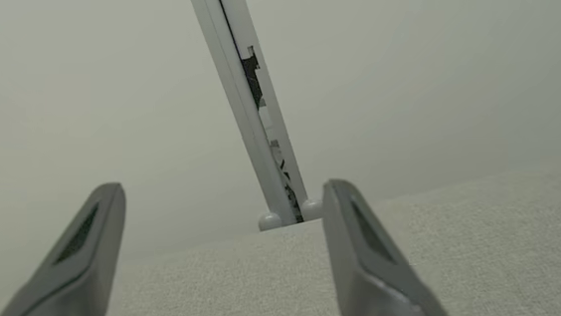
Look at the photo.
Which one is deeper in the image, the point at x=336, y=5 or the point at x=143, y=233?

point at x=143, y=233

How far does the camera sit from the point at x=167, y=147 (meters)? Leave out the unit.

0.756

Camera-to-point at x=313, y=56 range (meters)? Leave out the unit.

0.714

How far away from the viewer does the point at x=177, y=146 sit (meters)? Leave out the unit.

0.756

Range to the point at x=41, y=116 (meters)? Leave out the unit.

0.731

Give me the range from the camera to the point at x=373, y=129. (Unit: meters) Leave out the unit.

0.755

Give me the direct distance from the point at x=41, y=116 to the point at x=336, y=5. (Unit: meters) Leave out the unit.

0.475

